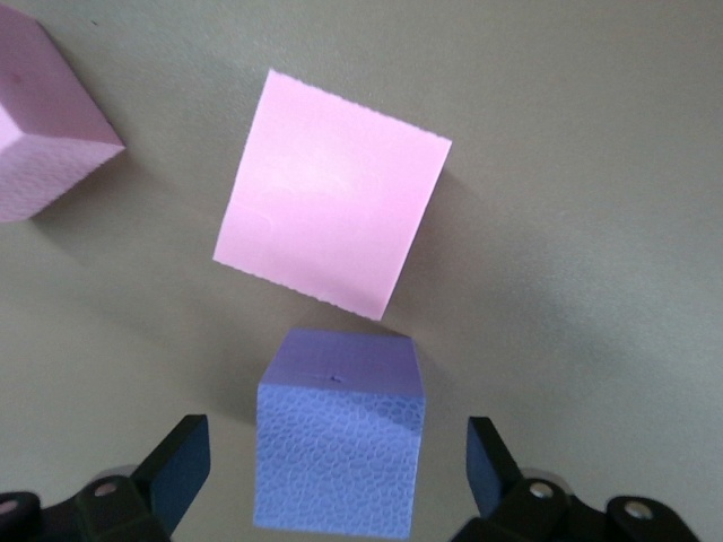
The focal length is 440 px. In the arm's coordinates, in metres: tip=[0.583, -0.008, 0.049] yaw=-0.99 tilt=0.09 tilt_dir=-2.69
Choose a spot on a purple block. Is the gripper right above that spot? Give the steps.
Purple block: pixel (340, 412)
Where the gripper would land: (337, 441)
Gap right in the picture ≈ 0.003 m
Gap up in the picture ≈ 0.015 m
Picture right, in the arm's axes = (cos(yaw), sin(yaw)) = (cos(-0.99), sin(-0.99)) = (0.549, -0.836)
Picture up, in the arm's axes = (-sin(yaw), cos(yaw)) = (0.836, 0.549)
Move = gap right × picture right + gap up × picture up = 0.003 × (0.549, -0.836) + 0.015 × (0.836, 0.549) = (0.014, 0.006) m
Goal = tip + move = (0.583, -0.008) + (0.014, 0.006) = (0.597, -0.002) m
Distance to move = √(0.014² + 0.006²) = 0.015 m
Lined up (within 0.02 m)? 0.015 < 0.02, so yes
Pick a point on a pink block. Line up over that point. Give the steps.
Pink block: pixel (337, 175)
Where the gripper would land: (337, 441)
Gap right in the picture ≈ 0.004 m
Gap up in the picture ≈ 0.097 m
Picture right, in the arm's axes = (cos(yaw), sin(yaw)) = (cos(-0.99), sin(-0.99)) = (0.549, -0.836)
Picture up, in the arm's axes = (-sin(yaw), cos(yaw)) = (0.836, 0.549)
Move = gap right × picture right + gap up × picture up = 0.004 × (0.549, -0.836) + 0.097 × (0.836, 0.549) = (0.083, 0.050) m
Goal = tip + move = (0.583, -0.008) + (0.083, 0.050) = (0.666, 0.042) m
Distance to move = √(0.083² + 0.050²) = 0.097 m
Already lined up (within 0.02 m)? 0.097 ≥ 0.02, so no
